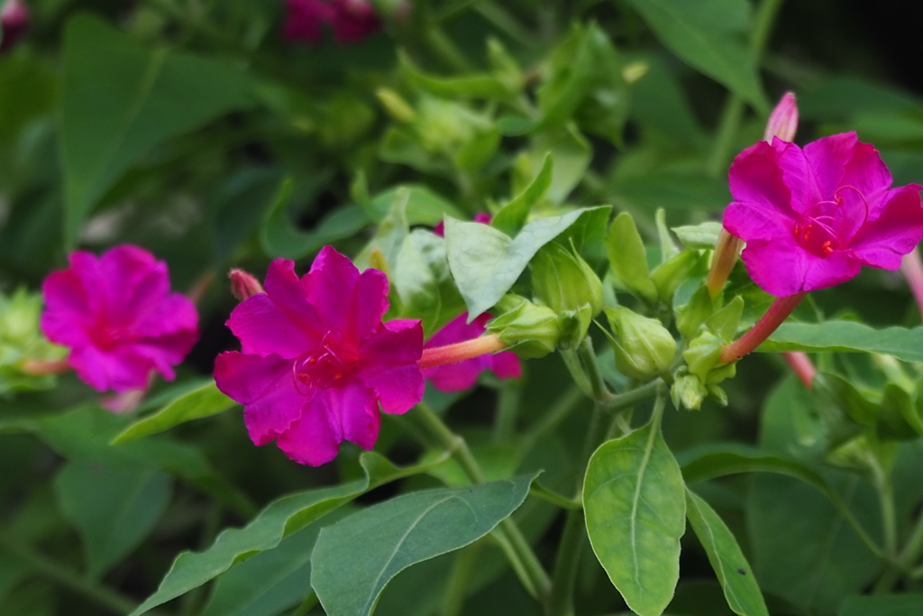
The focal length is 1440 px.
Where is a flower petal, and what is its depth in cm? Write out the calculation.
Location: (346, 296)
Endpoints: (315, 259), (375, 330)
Span in pixels = √((375 − 315)² + (330 − 259)²) = 93 px
Physical span ≈ 1.2 cm
Depth = focal length × physical span ÷ span in pixels = 1440 × 1.2 ÷ 93 = 18.6 cm
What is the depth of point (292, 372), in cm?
19.5
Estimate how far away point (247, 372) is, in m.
0.191
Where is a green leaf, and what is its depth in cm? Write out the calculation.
Location: (127, 107)
Endpoints: (63, 160), (192, 55)
Span in pixels = √((192 − 63)² + (160 − 55)²) = 166 px
Physical span ≈ 3.5 cm
Depth = focal length × physical span ÷ span in pixels = 1440 × 3.5 ÷ 166 = 30.4 cm
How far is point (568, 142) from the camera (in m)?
0.267
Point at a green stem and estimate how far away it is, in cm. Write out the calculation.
Location: (507, 525)
Endpoints: (421, 402), (546, 594)
Span in pixels = √((546 − 421)² + (594 − 402)²) = 229 px
Physical span ≈ 3.5 cm
Depth = focal length × physical span ÷ span in pixels = 1440 × 3.5 ÷ 229 = 22.0 cm
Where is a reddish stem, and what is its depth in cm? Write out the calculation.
Location: (762, 328)
Endpoints: (721, 362), (806, 291)
Span in pixels = √((806 − 721)² + (362 − 291)²) = 111 px
Physical span ≈ 1.5 cm
Depth = focal length × physical span ÷ span in pixels = 1440 × 1.5 ÷ 111 = 19.5 cm
